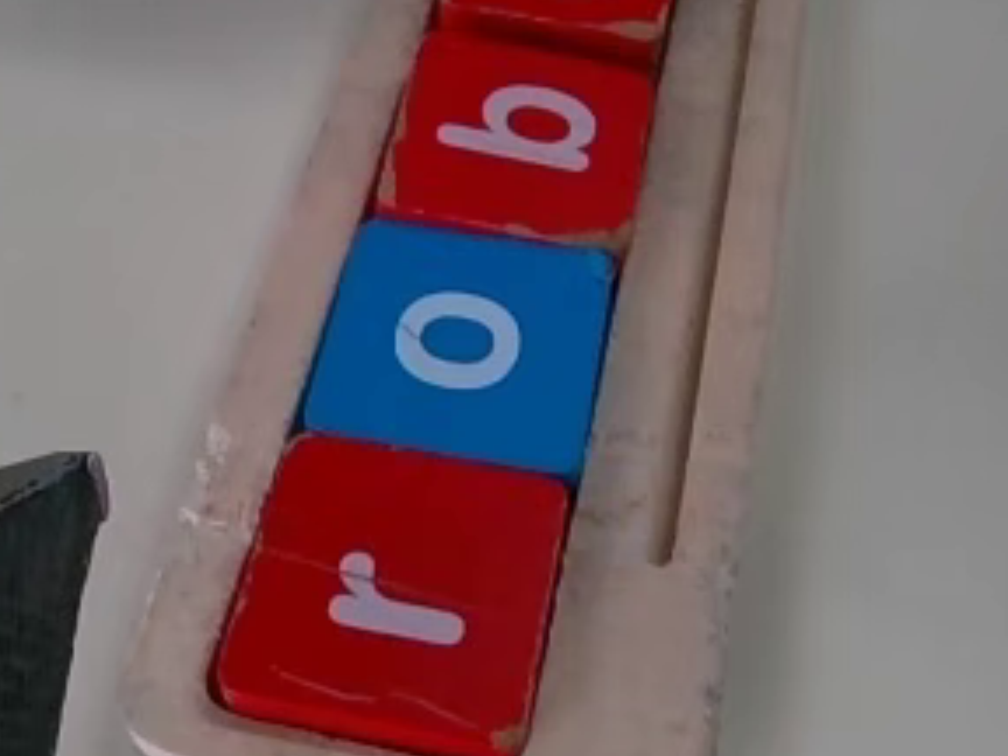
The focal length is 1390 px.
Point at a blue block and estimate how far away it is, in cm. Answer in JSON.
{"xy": [463, 344], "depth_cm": 16.0}
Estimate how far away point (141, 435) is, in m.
0.16
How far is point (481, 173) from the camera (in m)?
0.17
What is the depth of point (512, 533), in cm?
14.8
